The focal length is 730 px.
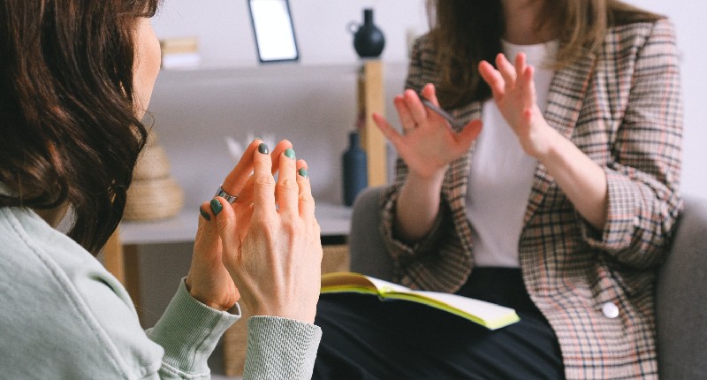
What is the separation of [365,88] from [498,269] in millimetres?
986

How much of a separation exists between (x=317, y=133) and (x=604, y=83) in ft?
4.23

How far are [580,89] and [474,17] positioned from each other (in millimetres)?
318

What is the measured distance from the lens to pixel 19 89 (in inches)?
22.1

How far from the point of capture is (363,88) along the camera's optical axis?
2307 mm

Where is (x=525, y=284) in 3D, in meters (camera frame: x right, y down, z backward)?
(0.30, 0.16, -1.27)

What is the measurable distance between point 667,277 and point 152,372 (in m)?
0.92

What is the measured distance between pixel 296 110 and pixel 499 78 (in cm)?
136

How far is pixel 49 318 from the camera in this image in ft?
1.74

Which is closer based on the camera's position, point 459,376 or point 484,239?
point 459,376

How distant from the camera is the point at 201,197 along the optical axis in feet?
8.21

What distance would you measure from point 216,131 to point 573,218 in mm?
1475

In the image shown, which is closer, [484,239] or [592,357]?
[592,357]

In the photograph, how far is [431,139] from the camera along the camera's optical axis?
1.33 meters

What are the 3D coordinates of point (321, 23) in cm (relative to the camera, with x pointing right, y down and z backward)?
(-11, -55, -241)

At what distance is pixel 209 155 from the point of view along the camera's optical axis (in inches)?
98.3

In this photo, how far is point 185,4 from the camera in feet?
7.86

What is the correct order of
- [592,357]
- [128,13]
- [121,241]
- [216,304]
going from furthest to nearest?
[121,241] > [592,357] > [216,304] > [128,13]

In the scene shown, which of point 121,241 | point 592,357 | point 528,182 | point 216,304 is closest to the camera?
point 216,304

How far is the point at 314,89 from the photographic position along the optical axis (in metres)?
2.46

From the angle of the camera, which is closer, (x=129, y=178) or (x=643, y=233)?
(x=129, y=178)

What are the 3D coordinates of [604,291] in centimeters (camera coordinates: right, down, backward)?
(42, 17, -122)

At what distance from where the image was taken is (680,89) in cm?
131
